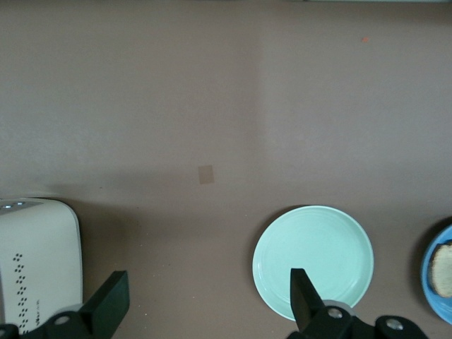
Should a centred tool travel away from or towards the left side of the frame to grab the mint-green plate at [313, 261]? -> away from
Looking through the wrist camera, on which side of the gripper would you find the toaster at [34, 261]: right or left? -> left
